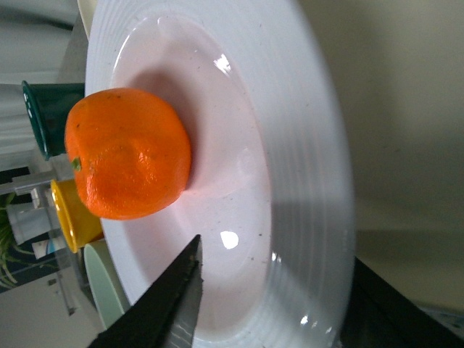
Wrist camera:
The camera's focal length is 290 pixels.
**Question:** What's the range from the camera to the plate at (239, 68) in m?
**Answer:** Looks like 0.086 meters.

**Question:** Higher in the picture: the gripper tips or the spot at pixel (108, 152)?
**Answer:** In the picture, the spot at pixel (108, 152) appears higher than the gripper tips.

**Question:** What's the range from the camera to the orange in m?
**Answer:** Looks like 0.129 meters.

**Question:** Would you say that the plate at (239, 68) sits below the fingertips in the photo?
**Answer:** No.

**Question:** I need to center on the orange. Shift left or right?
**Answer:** Should be left.

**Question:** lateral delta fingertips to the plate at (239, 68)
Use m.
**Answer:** Maybe 0.006 meters left.

